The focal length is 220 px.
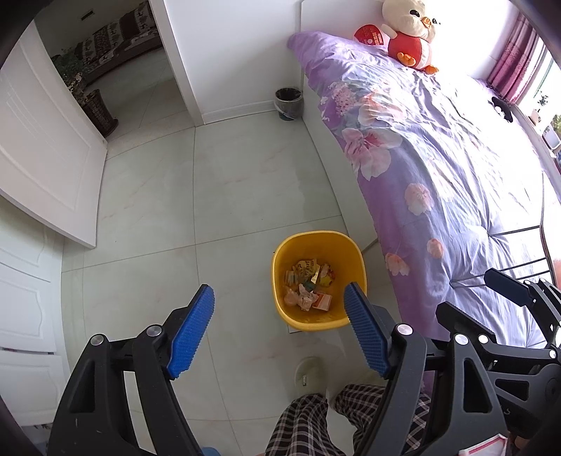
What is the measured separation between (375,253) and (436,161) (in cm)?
37.5

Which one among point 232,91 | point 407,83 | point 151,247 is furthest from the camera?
point 232,91

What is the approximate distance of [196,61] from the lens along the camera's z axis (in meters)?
0.778

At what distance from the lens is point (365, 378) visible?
674 mm

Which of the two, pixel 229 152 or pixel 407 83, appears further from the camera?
pixel 229 152

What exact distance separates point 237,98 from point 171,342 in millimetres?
1317

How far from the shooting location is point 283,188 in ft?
3.272

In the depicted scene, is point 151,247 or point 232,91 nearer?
point 151,247

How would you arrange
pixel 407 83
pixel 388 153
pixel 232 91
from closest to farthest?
pixel 388 153, pixel 407 83, pixel 232 91

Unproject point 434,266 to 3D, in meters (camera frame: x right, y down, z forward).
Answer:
(0.330, 0.076, 0.368)

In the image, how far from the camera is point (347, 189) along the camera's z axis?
2.673ft

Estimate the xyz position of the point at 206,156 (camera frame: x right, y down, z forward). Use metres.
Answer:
(-0.400, -0.406, 1.082)

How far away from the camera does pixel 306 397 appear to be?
0.568 metres

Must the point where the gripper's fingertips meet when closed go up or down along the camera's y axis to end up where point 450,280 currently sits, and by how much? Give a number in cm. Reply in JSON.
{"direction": "down", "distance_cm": 8.0}

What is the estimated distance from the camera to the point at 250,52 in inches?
31.83

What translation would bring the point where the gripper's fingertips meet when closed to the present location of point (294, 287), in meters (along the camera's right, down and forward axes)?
(0.047, 0.144, 0.532)

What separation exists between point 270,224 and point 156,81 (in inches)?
79.06

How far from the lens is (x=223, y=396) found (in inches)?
25.93

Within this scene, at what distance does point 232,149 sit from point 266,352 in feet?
3.284

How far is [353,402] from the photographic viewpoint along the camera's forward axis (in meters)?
0.462

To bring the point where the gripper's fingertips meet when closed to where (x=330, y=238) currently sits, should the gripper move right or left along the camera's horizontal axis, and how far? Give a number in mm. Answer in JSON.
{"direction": "right", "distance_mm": 126}

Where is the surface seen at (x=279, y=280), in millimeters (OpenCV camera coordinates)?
(0, 142, 609)

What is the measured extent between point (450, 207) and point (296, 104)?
95.1 cm

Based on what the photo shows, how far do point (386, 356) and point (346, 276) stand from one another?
54.4 centimetres

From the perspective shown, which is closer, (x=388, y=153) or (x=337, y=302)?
(x=388, y=153)

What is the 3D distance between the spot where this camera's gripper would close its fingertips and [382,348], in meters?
0.075

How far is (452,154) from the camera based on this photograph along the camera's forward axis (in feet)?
1.556
